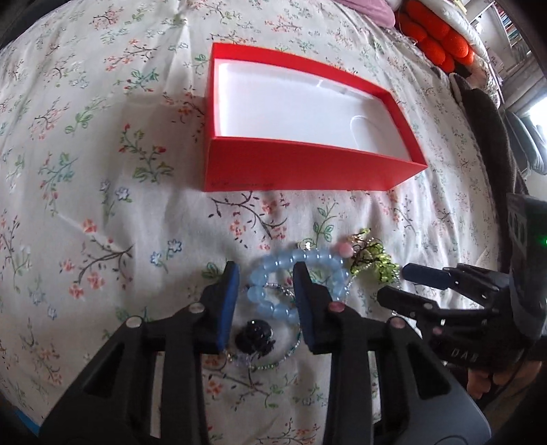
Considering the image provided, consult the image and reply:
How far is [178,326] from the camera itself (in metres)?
0.065

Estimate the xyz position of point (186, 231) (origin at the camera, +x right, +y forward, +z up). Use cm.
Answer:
(-4.9, 12.5, -1.0)

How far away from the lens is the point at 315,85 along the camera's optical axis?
0.483 ft

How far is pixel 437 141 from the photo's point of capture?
0.277 m

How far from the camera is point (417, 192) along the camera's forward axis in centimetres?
20.8

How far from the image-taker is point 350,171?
135 millimetres

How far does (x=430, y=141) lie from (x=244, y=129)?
1.153 feet

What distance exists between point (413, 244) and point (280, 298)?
0.162 metres

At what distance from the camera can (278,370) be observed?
11.6 cm

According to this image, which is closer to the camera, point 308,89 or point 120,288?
point 120,288

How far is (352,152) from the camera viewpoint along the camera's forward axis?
11.0 centimetres

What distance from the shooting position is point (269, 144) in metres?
0.095

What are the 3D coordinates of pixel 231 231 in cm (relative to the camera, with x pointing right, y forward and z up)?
(-2.1, 13.3, -1.0)

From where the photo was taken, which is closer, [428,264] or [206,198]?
[206,198]

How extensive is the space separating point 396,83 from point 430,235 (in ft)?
0.917

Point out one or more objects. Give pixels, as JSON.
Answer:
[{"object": "blue bead bracelet", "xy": [291, 284]}]

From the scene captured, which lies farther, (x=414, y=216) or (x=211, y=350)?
(x=414, y=216)
